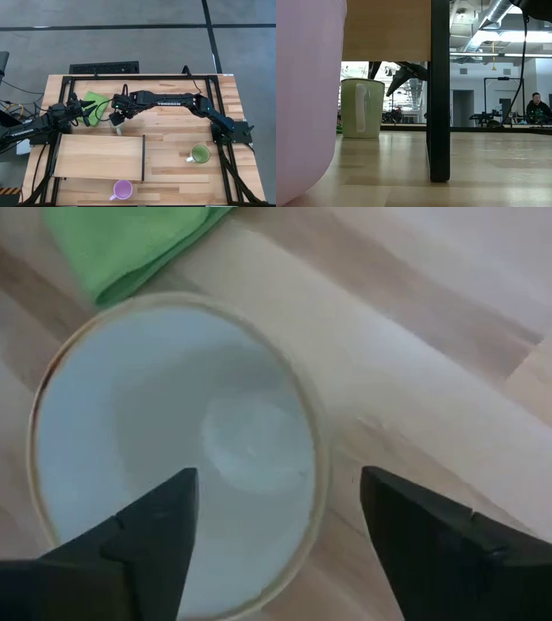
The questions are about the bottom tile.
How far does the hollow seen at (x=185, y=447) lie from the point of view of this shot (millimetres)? Roughly 206 mm.
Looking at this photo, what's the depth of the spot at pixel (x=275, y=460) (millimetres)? 210 mm.
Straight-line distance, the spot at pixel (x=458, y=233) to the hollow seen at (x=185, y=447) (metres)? That's roughly 0.177 m.
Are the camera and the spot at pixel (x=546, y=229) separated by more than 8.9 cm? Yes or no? yes
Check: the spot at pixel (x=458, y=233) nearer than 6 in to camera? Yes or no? no
